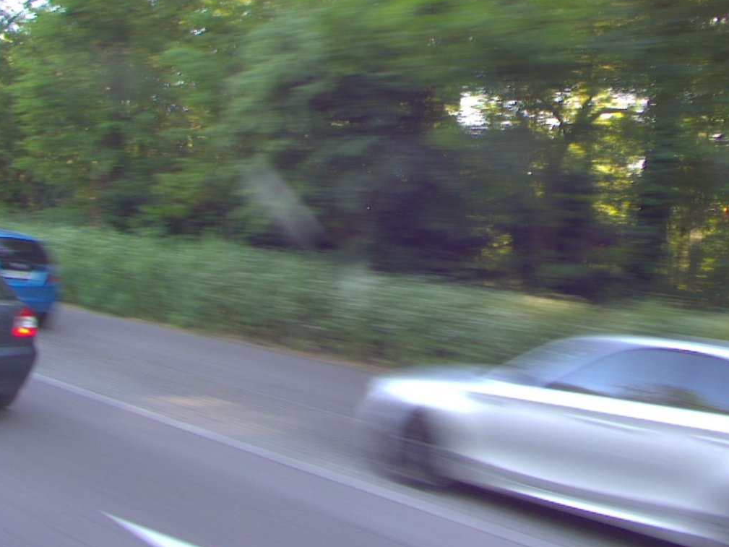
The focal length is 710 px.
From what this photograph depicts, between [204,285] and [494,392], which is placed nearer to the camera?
[494,392]

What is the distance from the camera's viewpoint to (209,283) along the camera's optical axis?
13895 millimetres

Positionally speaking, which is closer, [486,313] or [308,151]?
[486,313]

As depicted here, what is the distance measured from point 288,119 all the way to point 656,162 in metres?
13.2

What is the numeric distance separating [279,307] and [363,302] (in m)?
1.80

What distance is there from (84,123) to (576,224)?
1401 centimetres

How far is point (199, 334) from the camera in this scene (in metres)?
13.2

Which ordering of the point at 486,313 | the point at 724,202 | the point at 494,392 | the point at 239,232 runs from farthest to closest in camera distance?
the point at 239,232, the point at 486,313, the point at 724,202, the point at 494,392

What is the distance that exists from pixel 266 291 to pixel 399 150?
3.42 m

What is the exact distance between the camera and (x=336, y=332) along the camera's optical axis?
11.9 meters

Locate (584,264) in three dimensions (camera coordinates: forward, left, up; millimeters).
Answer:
(13558, -4299, 170)

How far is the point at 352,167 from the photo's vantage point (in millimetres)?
12317

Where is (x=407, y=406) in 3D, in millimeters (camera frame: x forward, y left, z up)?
(5575, -344, -1004)

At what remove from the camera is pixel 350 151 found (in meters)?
11.2

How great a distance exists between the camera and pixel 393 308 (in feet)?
37.4

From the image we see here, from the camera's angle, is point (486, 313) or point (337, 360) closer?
point (486, 313)

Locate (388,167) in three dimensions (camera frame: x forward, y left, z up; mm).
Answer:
(11660, -399, 1658)

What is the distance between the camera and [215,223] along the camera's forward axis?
60.6 ft

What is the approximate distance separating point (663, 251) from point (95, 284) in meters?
16.1

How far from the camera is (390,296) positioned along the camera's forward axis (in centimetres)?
1152

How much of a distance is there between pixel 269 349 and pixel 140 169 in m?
13.0

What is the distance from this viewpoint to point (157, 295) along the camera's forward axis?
14.5m

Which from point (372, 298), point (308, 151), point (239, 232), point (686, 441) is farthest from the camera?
point (239, 232)
